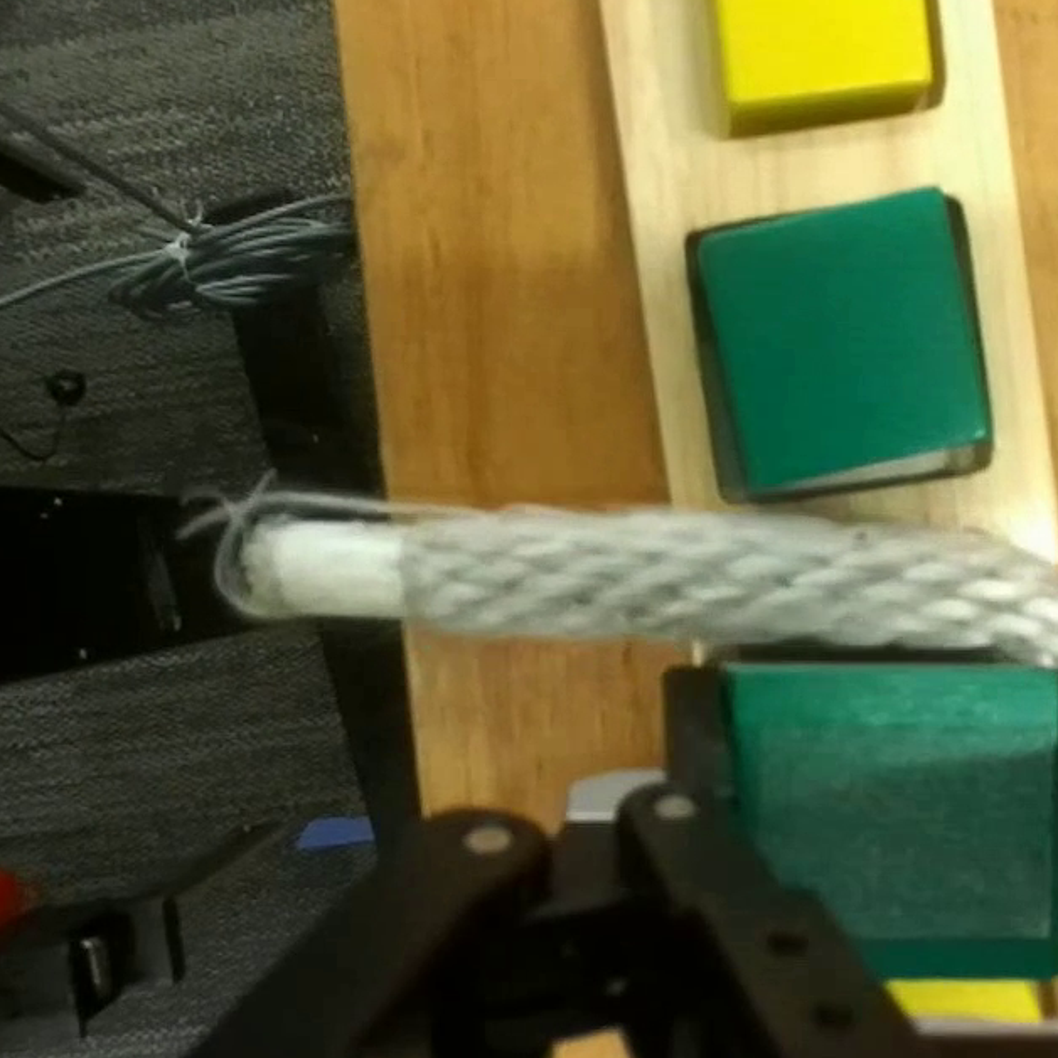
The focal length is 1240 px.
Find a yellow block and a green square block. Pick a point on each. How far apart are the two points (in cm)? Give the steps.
Yellow block: at (829, 61), depth ≈ 16.4 cm
Green square block: at (829, 288), depth ≈ 15.7 cm
Difference in the image plane ≈ 3.2 cm
Depth difference = 16.4 - 15.7 = 0.7 cm
Straight-line distance = sqrt(difference in the image plane^2 + depth difference^2) = sqrt(3.2^2 + 0.7^2) = 3.3 cm
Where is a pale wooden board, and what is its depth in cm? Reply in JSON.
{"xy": [710, 179], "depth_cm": 17.3}
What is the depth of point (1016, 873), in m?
0.14
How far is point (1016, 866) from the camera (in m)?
0.14
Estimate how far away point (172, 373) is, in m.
1.08
